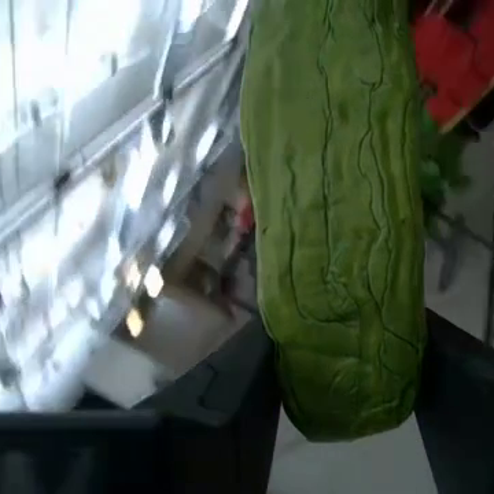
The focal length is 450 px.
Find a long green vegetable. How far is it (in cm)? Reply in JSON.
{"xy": [331, 109], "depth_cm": 8.1}
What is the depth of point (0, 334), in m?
3.952
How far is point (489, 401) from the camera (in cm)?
6.5
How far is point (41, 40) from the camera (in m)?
2.780
